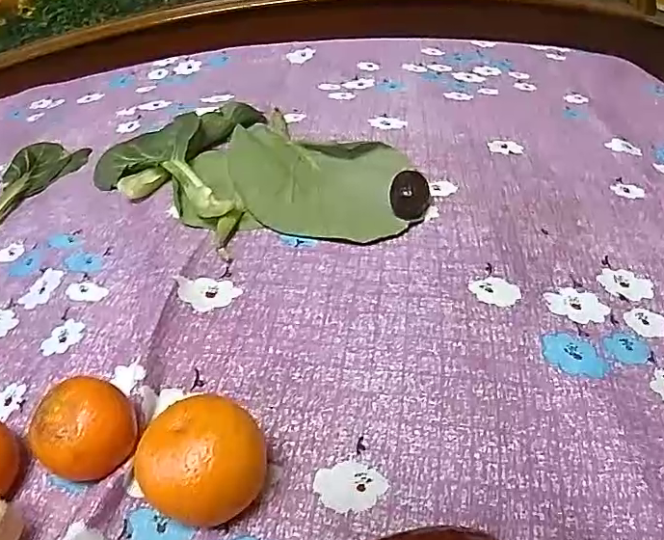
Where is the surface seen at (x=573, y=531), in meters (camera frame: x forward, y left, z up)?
(0.146, -0.072, -0.065)

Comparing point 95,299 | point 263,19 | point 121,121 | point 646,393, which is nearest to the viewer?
point 646,393

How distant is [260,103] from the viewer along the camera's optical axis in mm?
451

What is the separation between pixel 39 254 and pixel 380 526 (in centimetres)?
23.0

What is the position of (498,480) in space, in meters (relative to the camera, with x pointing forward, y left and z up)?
(0.160, -0.051, -0.056)

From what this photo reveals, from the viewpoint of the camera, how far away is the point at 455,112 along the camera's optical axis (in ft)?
1.358

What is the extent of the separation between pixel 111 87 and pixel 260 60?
154 mm

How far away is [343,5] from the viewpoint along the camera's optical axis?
115.5 cm

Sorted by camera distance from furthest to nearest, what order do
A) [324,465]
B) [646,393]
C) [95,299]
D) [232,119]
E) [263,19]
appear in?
[263,19]
[232,119]
[95,299]
[646,393]
[324,465]

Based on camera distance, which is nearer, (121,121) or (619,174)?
(619,174)

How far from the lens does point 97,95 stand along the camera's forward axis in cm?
55.1

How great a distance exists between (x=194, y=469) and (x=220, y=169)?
0.687 ft

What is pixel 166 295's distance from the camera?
0.238m

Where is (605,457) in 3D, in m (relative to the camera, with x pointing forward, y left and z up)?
(0.165, -0.088, -0.049)

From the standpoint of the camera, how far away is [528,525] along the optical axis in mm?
148

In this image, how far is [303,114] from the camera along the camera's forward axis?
425 mm

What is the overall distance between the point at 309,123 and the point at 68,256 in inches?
7.75

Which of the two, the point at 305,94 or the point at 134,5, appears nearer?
the point at 305,94

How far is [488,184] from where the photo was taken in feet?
1.037

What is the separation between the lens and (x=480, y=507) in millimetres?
153

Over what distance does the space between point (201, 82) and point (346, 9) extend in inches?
30.09

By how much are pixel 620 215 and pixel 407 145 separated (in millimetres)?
134

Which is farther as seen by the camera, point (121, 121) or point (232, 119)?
point (121, 121)
